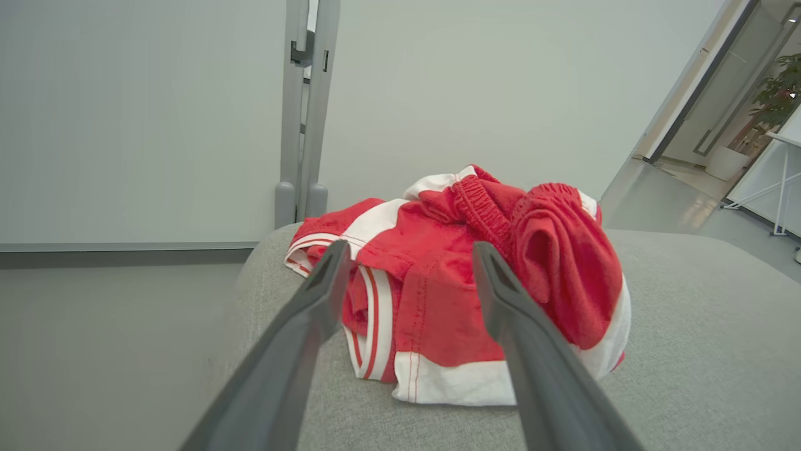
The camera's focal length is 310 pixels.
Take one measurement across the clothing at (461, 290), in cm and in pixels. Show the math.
Physical size ≈ 17.3 cm
Endpoints: (426, 177), (496, 404)
Apparent size = √((496 - 426)² + (404 - 177)²) = 238 px
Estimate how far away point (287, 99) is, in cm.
55.8
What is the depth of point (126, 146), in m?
0.513
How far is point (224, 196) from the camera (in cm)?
62.3
